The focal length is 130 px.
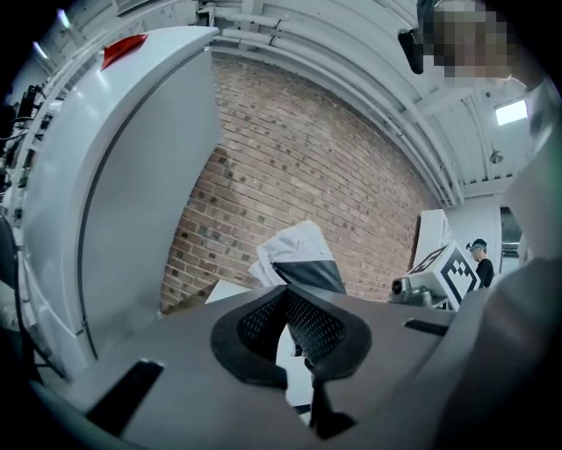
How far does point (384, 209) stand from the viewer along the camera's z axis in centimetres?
99.5

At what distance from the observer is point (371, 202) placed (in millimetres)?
954

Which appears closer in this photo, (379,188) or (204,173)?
(204,173)

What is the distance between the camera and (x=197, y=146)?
0.457 metres

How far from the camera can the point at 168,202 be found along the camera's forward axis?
42.7 cm

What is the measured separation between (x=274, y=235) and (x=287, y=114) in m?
0.847

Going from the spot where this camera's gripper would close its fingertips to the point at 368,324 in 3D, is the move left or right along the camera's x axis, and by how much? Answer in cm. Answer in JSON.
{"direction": "right", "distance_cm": 3.0}

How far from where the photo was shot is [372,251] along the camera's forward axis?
0.946 meters

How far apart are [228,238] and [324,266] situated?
2.157 feet

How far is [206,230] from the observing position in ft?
2.178

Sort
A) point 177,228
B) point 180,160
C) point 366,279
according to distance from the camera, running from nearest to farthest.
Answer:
point 180,160 < point 177,228 < point 366,279

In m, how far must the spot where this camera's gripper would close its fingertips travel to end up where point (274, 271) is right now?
0.024

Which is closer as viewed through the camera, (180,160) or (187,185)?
(180,160)

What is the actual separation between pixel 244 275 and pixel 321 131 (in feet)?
3.661

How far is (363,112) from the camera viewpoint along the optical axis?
1011 mm

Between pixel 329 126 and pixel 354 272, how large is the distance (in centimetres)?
115.3

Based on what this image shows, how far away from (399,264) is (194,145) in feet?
5.963

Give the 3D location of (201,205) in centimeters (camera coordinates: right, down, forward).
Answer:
(-43.3, -9.0, 66.1)

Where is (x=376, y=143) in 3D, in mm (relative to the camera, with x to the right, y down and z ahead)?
(923, -758, 1018)

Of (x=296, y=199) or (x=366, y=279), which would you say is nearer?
(x=296, y=199)

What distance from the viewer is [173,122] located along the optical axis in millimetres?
268

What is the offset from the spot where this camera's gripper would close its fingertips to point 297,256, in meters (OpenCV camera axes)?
(0.008, -0.020, 0.014)

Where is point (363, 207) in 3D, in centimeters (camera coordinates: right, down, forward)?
(64.1, -10.8, 92.9)

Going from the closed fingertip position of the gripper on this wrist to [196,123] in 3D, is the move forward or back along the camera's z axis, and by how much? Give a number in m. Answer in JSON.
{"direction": "forward", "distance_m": 0.261}

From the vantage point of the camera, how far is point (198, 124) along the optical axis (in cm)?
38.8

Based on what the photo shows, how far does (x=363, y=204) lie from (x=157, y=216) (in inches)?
48.39

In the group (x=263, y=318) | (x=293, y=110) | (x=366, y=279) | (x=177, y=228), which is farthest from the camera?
(x=366, y=279)
